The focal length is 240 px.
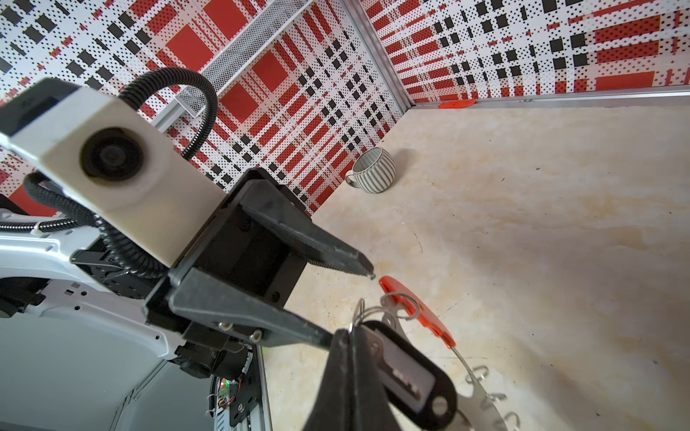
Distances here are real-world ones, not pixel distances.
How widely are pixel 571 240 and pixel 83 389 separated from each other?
48.33 inches

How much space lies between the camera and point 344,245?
0.376 feet

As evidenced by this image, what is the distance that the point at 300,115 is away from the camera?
0.715 meters

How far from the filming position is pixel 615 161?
31.5 cm

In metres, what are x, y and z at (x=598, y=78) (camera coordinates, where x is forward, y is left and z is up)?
(0.413, -0.428, 0.213)

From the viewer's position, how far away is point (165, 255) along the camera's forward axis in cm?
13.1

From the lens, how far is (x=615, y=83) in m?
0.403

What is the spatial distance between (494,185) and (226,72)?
62.7cm

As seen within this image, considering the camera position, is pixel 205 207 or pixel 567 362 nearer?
pixel 205 207

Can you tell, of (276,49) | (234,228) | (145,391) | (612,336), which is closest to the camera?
(234,228)

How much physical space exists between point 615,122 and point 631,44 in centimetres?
11.9

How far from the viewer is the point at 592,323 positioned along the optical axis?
0.784ft

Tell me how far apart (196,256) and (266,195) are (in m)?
0.046

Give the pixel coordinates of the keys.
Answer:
[411, 381]

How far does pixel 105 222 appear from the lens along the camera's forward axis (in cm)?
11.9

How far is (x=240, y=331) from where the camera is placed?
13.4 centimetres

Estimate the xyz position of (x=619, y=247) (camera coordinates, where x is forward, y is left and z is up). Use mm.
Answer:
(261, -293, -37)

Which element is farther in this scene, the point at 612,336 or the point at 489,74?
the point at 489,74
